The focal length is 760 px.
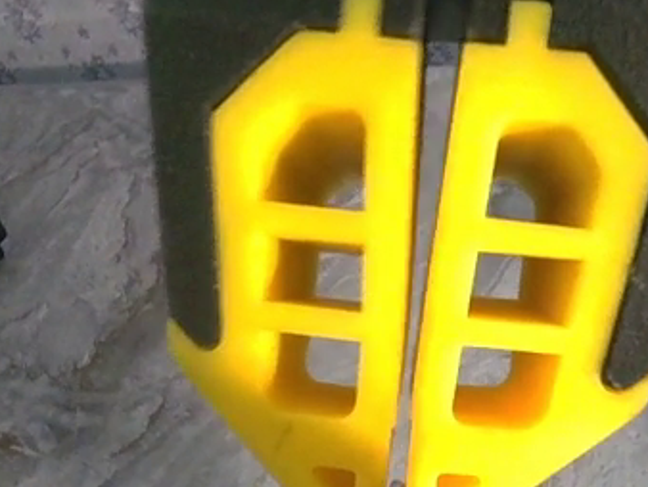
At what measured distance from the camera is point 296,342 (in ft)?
0.292

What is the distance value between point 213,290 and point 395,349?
0.020 m

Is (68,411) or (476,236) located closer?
(476,236)

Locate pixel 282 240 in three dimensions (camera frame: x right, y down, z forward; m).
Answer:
(-0.004, 0.000, 0.082)

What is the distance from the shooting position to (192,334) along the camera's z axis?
0.270 ft

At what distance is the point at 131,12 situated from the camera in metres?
0.766

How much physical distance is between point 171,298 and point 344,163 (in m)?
0.026

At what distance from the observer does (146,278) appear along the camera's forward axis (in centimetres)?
47.4

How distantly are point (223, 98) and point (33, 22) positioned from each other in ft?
2.638

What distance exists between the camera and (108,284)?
0.477m

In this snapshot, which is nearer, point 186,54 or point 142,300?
point 186,54

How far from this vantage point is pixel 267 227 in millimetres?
78

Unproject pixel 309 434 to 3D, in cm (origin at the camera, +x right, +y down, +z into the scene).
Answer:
(-0.2, 2.2, 8.4)

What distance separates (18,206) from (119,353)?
0.659 ft

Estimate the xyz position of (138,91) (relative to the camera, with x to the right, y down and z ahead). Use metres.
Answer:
(-0.161, -0.132, 0.690)

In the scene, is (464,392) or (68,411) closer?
(464,392)

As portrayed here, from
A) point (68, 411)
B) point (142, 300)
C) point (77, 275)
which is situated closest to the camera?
point (68, 411)

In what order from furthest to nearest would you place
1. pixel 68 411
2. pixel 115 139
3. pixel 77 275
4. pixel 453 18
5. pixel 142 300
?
pixel 115 139 → pixel 77 275 → pixel 142 300 → pixel 68 411 → pixel 453 18

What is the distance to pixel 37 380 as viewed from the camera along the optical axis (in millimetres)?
418

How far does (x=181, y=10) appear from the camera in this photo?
0.073 meters

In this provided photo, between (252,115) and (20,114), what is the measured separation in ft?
2.220

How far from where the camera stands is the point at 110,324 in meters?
0.446
